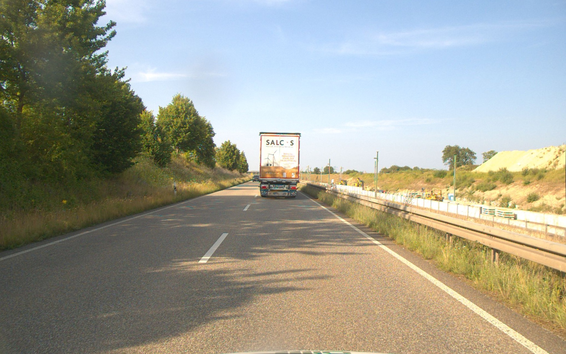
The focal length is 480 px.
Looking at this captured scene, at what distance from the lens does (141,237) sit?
11.6 metres

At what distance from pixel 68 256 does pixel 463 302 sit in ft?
22.6

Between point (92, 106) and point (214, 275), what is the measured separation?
20150 mm

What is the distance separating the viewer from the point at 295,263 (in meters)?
8.27

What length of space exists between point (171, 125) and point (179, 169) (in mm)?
10869

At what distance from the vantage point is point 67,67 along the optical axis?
61.3 ft

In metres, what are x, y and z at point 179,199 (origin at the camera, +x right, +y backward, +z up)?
(-6.01, -26.35, -1.33)

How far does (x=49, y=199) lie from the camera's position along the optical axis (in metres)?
18.3

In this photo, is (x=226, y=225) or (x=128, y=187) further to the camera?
(x=128, y=187)

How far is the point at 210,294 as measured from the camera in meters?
6.17

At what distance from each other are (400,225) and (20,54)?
46.8 feet

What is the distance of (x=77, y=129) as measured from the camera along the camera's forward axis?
2651 centimetres

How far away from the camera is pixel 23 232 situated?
10.6m

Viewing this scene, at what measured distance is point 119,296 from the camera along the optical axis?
602 centimetres

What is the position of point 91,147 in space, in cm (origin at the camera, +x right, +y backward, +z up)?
(-1107, -2692, 143)

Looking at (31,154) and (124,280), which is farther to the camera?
(31,154)

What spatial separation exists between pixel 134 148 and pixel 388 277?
24.6 meters

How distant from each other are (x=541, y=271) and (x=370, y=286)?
2229 mm

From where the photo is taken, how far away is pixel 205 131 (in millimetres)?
60782

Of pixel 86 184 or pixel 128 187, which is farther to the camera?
pixel 128 187

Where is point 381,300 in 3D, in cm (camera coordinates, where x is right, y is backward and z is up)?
(116, -588, -149)

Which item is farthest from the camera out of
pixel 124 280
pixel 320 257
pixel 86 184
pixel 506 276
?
pixel 86 184

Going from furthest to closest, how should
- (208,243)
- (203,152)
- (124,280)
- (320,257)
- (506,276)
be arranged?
(203,152) → (208,243) → (320,257) → (124,280) → (506,276)
